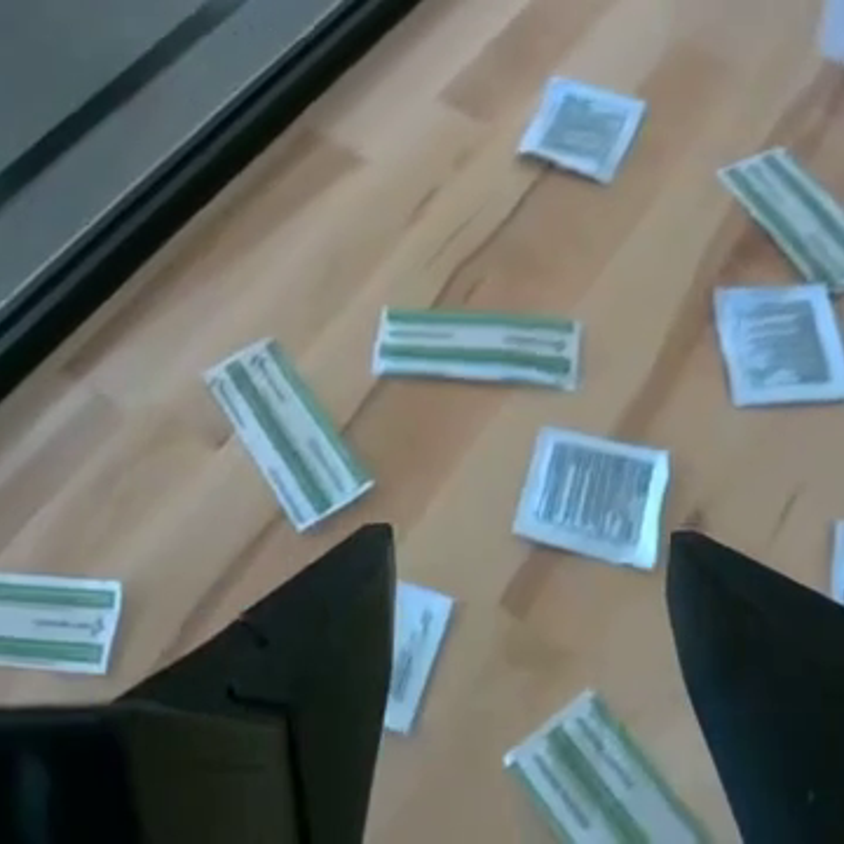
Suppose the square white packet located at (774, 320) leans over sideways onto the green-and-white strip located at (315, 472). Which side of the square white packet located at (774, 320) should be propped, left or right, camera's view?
left
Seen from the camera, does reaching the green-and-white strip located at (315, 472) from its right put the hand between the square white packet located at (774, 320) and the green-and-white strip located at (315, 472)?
yes
